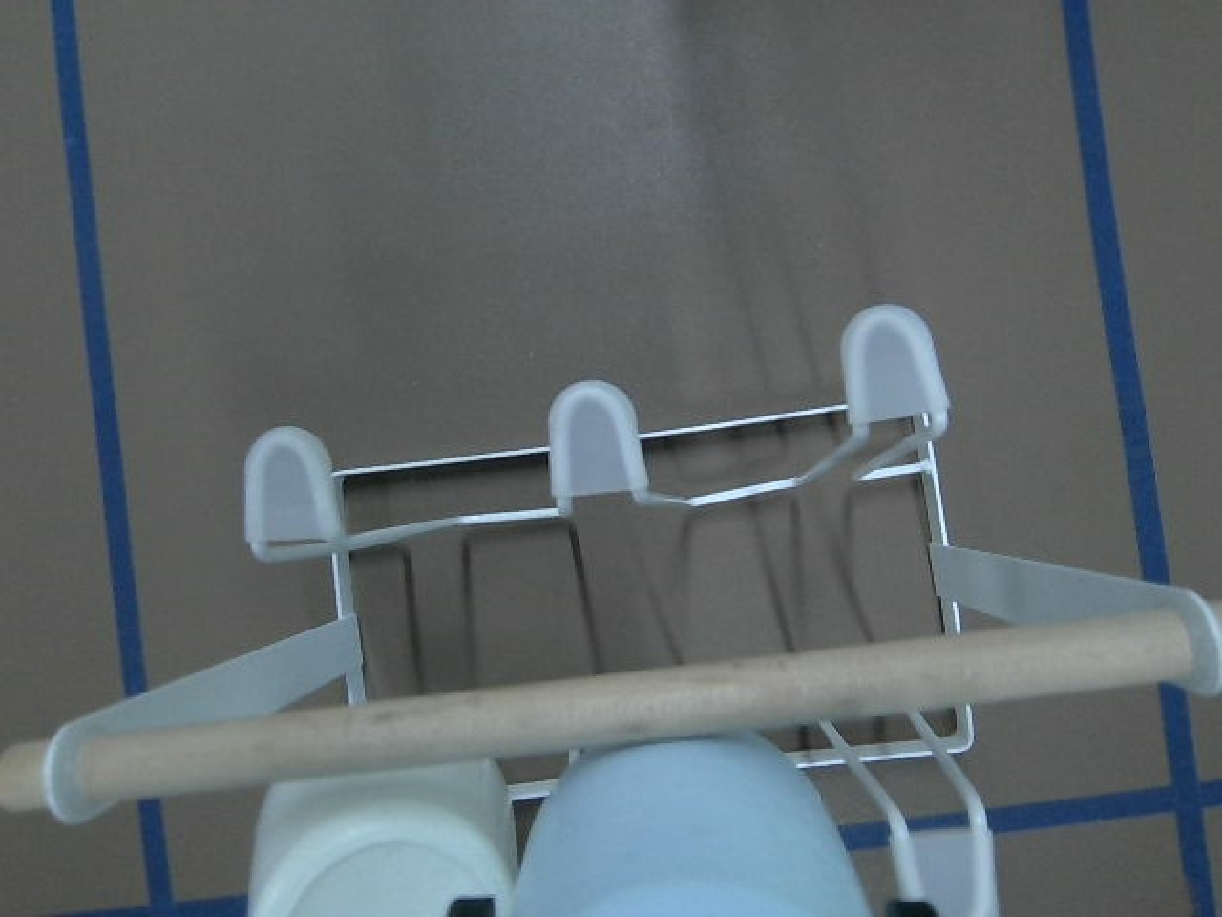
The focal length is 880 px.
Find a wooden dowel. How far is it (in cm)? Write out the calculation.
Location: (1007, 663)
Opposite edges: (631, 673), (638, 739)
Apparent span = √((638 - 631)² + (739 - 673)²) = 66 px
Physical span ≈ 1.2 cm
Depth = focal length × physical span / apparent span = 880 × 1.2 / 66 = 16.0 cm
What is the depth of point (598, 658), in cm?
33.9
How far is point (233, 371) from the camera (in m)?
0.354
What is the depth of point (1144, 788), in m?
0.327
